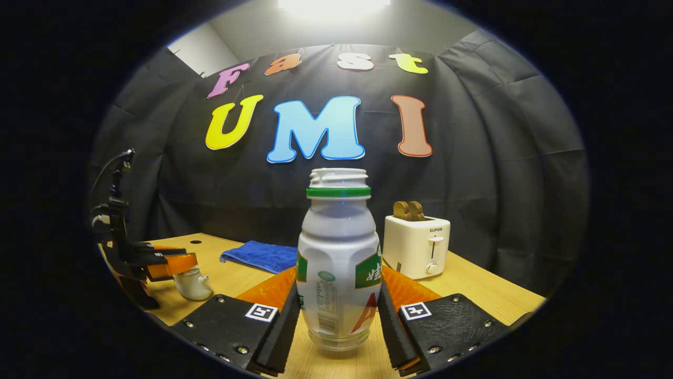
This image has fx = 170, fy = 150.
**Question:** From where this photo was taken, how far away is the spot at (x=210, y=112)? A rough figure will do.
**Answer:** The camera is 60 cm from the spot at (x=210, y=112).

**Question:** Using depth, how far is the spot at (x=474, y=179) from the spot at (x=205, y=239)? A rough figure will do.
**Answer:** Close to 116 cm.

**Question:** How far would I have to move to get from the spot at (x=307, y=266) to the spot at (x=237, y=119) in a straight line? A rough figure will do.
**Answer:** I get 77 cm.

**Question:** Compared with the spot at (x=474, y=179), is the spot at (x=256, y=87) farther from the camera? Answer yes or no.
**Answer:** Yes

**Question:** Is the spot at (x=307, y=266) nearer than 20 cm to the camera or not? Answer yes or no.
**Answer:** Yes

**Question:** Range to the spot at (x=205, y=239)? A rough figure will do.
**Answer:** 55 cm or so.

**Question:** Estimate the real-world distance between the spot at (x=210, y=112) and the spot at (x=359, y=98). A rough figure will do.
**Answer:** approx 78 cm

